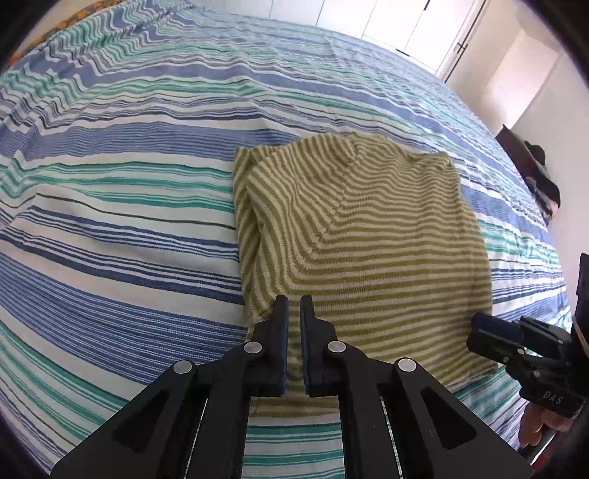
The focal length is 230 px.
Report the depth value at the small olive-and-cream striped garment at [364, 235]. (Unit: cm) 15.6 cm
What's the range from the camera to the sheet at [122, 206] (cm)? 14.6 cm
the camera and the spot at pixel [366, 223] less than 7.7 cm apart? no
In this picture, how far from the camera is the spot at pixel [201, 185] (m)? 0.172 m
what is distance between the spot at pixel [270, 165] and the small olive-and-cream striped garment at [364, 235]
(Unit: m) 0.094 m
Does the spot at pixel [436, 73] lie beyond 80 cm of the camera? yes
